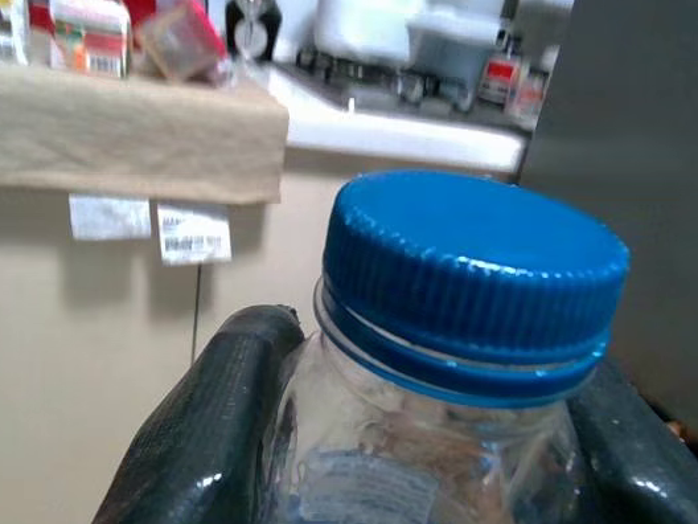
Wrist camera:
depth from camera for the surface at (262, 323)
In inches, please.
3.2 in.
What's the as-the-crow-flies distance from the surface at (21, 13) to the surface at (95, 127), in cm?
12.6 cm.
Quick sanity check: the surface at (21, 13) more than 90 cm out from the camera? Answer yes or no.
No.
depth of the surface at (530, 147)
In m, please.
0.643 m.
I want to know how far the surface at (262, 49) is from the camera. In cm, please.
92.6 cm.
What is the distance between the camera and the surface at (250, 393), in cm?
6.6 cm.
